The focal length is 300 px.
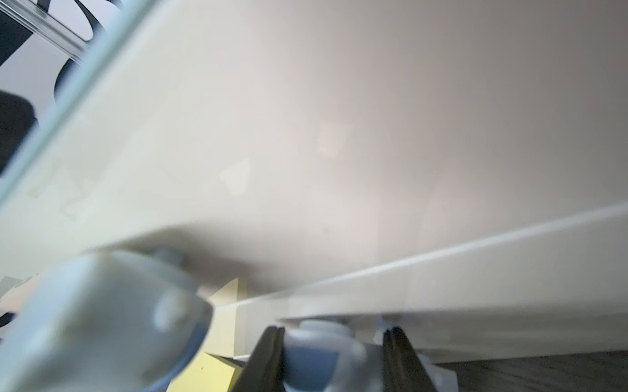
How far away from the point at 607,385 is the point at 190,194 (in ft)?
0.495

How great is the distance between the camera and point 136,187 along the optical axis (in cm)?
5.6

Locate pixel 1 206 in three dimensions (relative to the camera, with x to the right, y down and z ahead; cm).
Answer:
(-6.3, 0.2, 6.8)

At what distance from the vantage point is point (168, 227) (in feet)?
0.211

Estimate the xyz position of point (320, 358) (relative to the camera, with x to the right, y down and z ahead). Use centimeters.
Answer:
(0.2, 4.0, 8.6)

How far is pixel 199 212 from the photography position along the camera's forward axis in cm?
6.0

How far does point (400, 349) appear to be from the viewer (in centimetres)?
8.2

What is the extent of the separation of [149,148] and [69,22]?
78.5 cm

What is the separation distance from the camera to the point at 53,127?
4.9cm

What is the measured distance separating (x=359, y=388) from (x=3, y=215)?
0.092m

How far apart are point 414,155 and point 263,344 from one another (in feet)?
0.224

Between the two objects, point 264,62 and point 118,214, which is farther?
point 118,214

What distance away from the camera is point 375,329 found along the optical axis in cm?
10.4

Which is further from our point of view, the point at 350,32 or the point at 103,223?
the point at 103,223

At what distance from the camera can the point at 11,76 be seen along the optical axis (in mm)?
582

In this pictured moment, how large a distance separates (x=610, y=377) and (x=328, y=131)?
0.141m

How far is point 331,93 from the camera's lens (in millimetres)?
39

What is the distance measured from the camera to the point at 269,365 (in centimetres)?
8.1

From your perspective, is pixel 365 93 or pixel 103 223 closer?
pixel 365 93

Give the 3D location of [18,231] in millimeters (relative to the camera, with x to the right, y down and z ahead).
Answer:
(-65, 7, 74)
